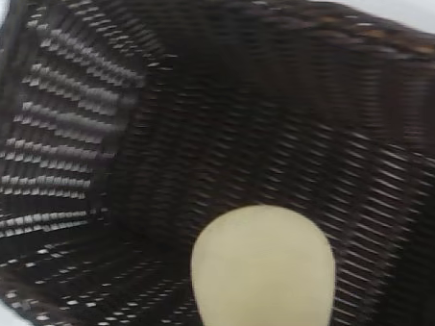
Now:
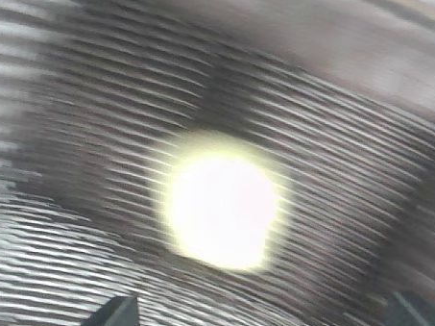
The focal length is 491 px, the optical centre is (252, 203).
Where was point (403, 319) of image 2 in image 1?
on the gripper
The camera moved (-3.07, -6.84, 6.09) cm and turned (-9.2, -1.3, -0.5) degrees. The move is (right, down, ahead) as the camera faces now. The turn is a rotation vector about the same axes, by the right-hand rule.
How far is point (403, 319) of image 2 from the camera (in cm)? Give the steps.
Match in image 1: it moves with the camera, so can't triangulate
Estimated depth ~ 10.7 cm
